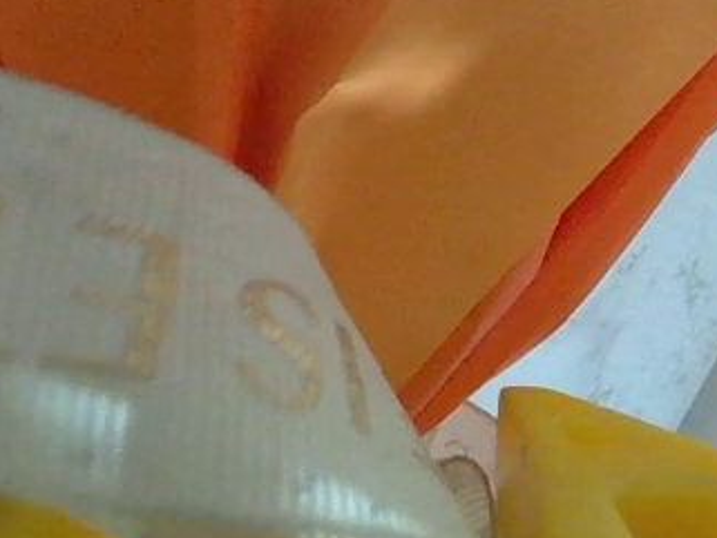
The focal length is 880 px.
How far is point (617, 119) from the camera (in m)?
0.09
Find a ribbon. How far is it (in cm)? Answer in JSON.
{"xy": [5, 280], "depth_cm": 5.6}
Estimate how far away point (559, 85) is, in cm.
9.0
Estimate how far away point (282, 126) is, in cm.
8.3
